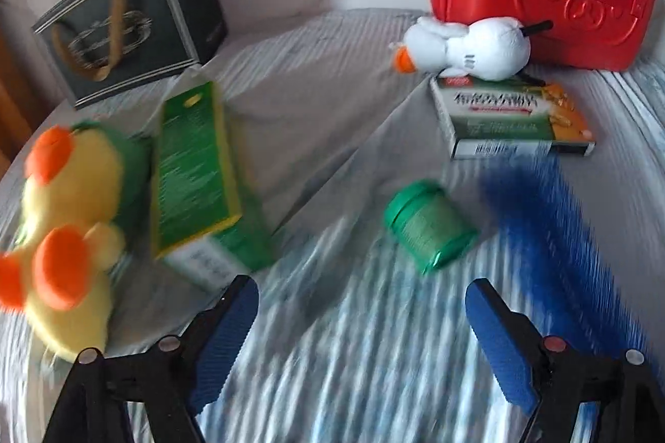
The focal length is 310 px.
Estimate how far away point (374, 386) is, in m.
0.141
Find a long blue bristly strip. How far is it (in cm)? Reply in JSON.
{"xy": [553, 239], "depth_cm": 18.2}
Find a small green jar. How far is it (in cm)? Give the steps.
Location: (429, 227)
Edges: (400, 245), (456, 203)
Apparent size = sqrt((456 - 400)**2 + (245 - 203)**2) = 70 px
True size ~ 3.8 cm
Distance = focal length * true size / apparent size = 310 * 3.8 / 70 = 16.8 cm
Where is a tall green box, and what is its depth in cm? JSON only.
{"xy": [198, 168], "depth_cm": 16.3}
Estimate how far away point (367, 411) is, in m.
0.133
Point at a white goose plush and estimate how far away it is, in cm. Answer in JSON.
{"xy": [467, 49], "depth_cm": 23.1}
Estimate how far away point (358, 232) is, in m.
0.194
